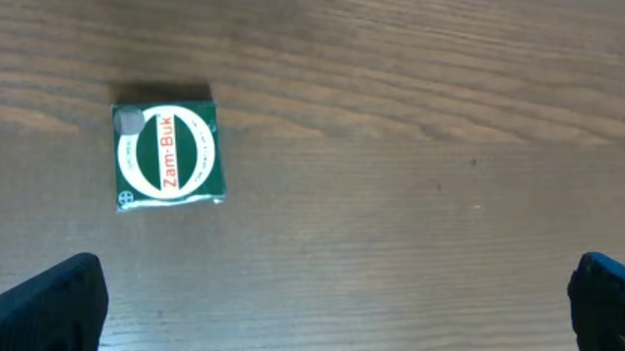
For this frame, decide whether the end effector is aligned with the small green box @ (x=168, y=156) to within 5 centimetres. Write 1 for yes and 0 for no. 0
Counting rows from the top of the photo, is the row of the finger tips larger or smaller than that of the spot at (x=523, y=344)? smaller
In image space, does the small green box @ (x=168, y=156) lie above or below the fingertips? above
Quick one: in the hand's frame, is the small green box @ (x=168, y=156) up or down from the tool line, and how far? down 8.2 centimetres
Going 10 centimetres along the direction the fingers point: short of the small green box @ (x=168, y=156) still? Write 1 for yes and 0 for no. 1
